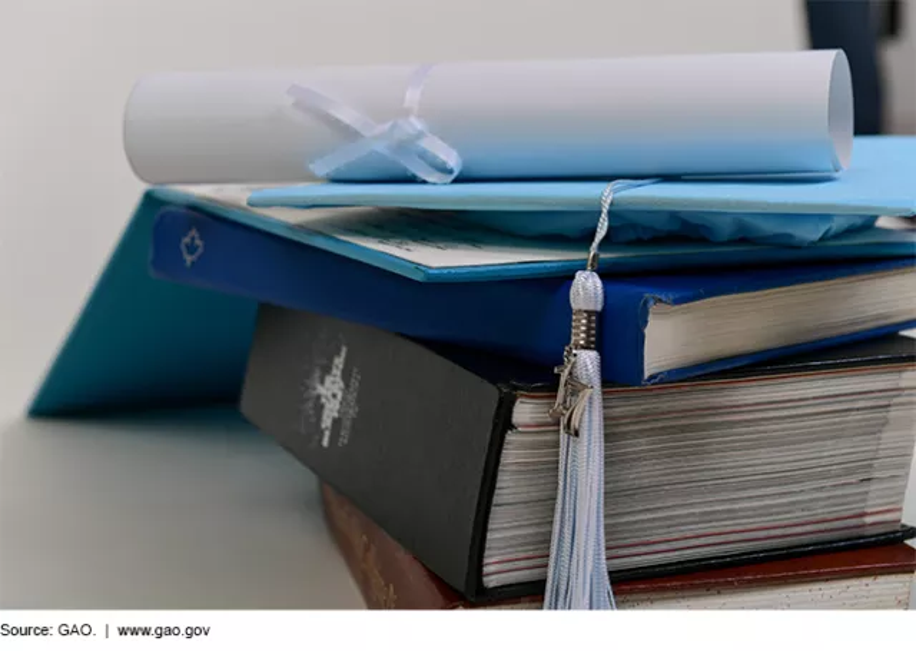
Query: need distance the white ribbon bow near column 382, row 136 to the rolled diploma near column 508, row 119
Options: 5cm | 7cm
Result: 5cm
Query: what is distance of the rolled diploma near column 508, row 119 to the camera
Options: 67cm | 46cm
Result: 67cm
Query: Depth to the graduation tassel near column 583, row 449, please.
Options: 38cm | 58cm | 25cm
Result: 58cm
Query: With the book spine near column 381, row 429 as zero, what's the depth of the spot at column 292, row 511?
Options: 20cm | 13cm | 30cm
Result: 13cm
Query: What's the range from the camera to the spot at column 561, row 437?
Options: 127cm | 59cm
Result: 59cm
